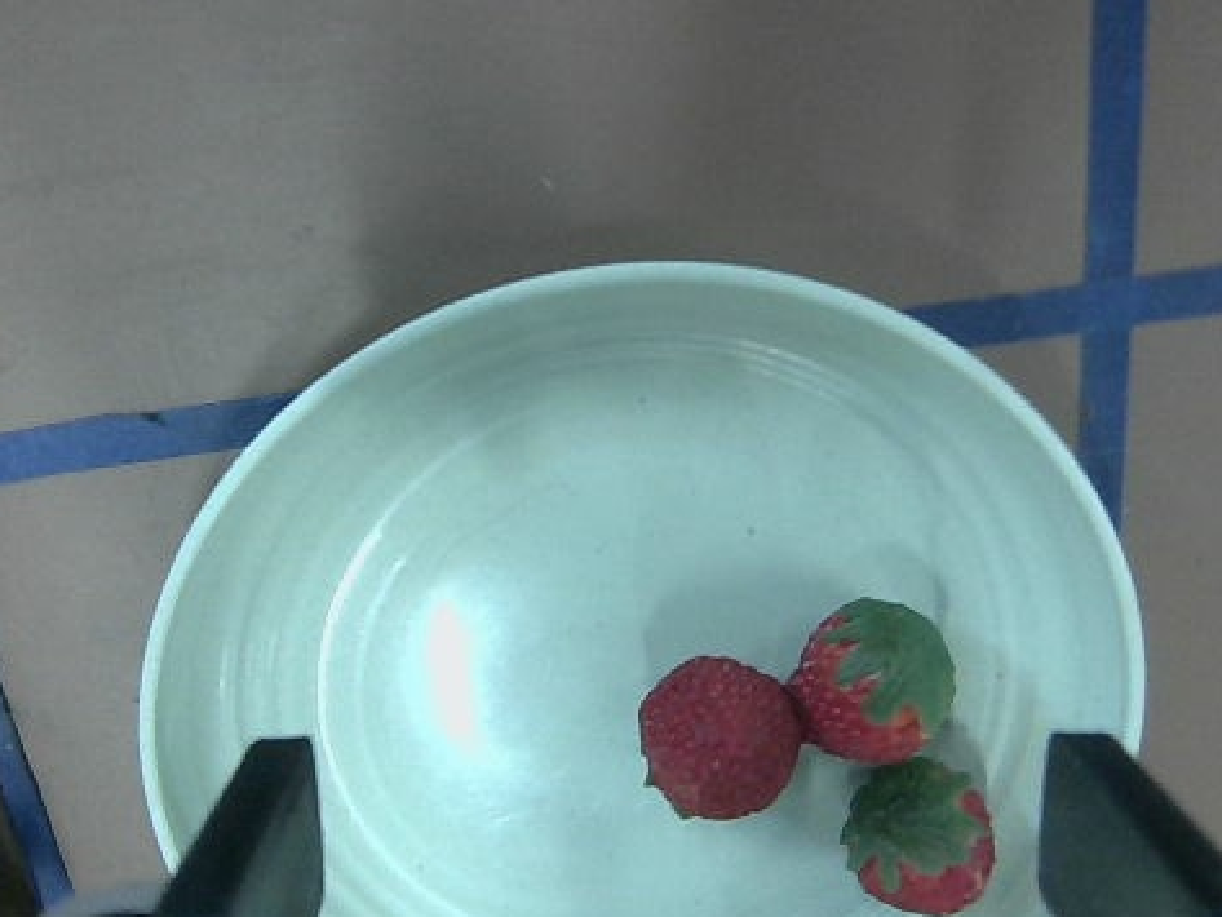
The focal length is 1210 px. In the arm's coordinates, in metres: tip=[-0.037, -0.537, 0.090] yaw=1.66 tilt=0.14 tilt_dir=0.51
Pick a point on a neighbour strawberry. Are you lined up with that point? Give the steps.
Neighbour strawberry: pixel (871, 683)
Spot straight below the gripper: (633, 522)
Gap right in the picture ≈ 0.044 m
Gap up in the picture ≈ -0.025 m
Picture right, in the arm's axes = (cos(yaw), sin(yaw)) = (cos(1.66), sin(1.66)) = (-0.089, 0.996)
Picture up, in the arm's axes = (-sin(yaw), cos(yaw)) = (-0.996, -0.089)
Move = gap right * picture right + gap up * picture up = 0.044 * (-0.089, 0.996) + (-0.025) * (-0.996, -0.089) = (0.021, 0.046) m
New position = tip + move = (-0.037, -0.537) + (0.021, 0.046) = (-0.016, -0.491) m
Length of the move = sqrt(0.021^2 + 0.046^2) = 0.051 m
Lined up (within 0.02 m)? 0.051 >= 0.02, so no
